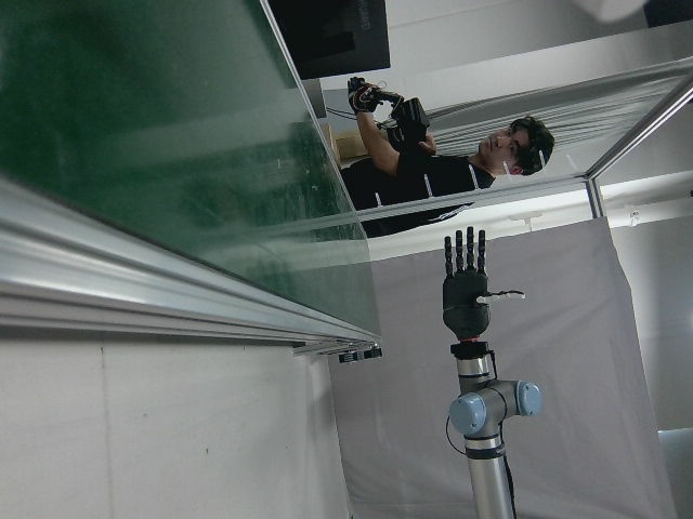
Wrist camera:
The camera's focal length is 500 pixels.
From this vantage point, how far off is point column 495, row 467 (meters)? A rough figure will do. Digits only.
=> 1.03
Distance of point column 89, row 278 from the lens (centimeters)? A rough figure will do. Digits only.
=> 13
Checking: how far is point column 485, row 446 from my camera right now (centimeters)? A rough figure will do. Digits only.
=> 103
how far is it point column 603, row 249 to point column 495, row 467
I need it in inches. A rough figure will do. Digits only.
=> 33
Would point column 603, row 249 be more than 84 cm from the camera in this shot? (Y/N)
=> Y
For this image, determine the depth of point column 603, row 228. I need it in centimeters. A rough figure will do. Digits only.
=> 156
